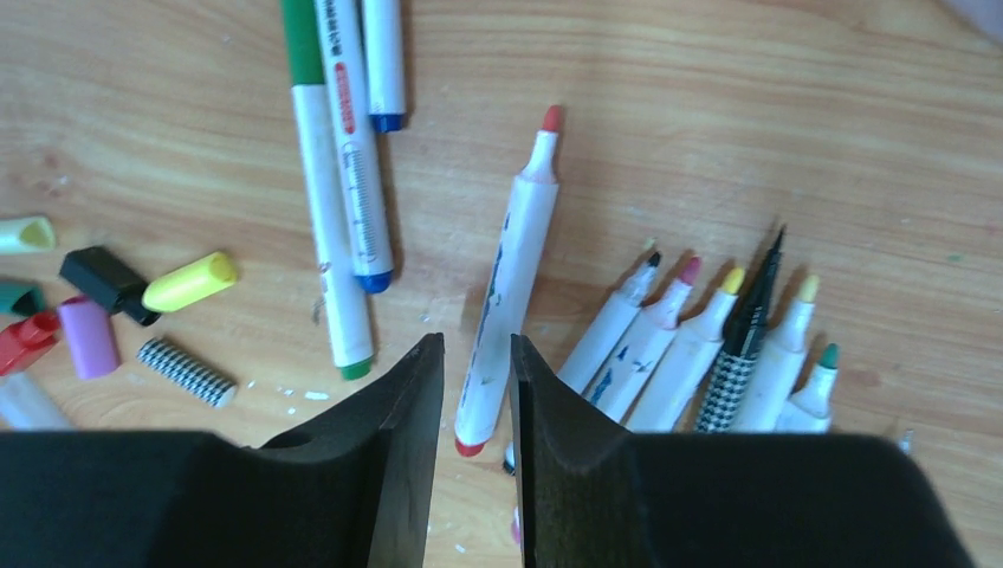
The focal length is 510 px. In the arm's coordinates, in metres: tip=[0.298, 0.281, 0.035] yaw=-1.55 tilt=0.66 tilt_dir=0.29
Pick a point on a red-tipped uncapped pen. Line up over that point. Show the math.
Red-tipped uncapped pen: pixel (509, 285)
Where the gripper would land: (482, 338)
Offset right in the picture ~ 0.007 m
Offset up in the picture ~ 0.017 m
Picture right, in the arm's axes = (cos(yaw), sin(yaw)) = (cos(-1.55), sin(-1.55)) = (0.021, -1.000)
Picture up, in the arm's axes = (-sin(yaw), cos(yaw)) = (1.000, 0.021)
Move = offset right * picture right + offset up * picture up = 0.007 * (0.021, -1.000) + 0.017 * (1.000, 0.021) = (0.017, -0.007) m
Target = tip + move = (0.298, 0.281) + (0.017, -0.007) = (0.315, 0.274) m
Length of the move = sqrt(0.017**2 + (-0.007)**2) = 0.018 m
Lined up before moving (within 0.02 m)? 0.018 < 0.02, so yes
